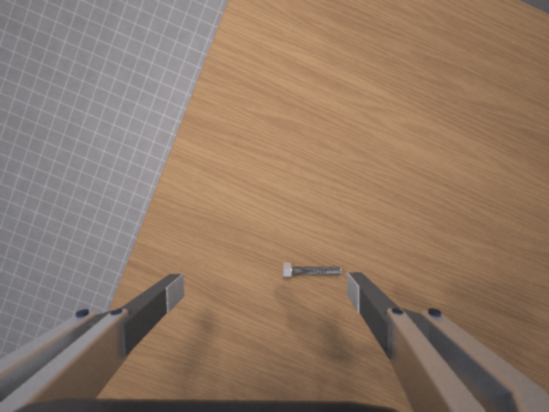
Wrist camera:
my fingertips and the bolt, less than 20cm apart? Write 1 for yes and 0 for no. 1
For alignment with pixel <254, 161>, is a left correction of the hand required? Write 1 for yes and 0 for no. 1
Gripper needs to go left or right to reach pixel <443, 39>? Answer in a sentence. To grasp pixel <443, 39>, the jaws have to slide right.
How far are the tips of the gripper jaws from pixel <246, 362>? Answer in a sentence. Measured from the fingertips, pixel <246, 362> is 20.5cm away.
How far past the fingertips, in the pointing direction, is pixel <254, 161>? Answer in a sentence. The gripper's remaining advance to be level with pixel <254, 161> is 13.2cm.
As the gripper's camera sees it, which way, up or down, to aim at pixel <443, 39>? Answer in a sentence. To aim directly at pixel <443, 39>, the end effector must shift, in its own camera frame, up.
Give the along-axis distance from the fingertip plane to pixel <443, 39>. Answer in a sentence. The forward offset of pixel <443, 39> from the gripper's fingertips along the approach axis is 14.2cm.
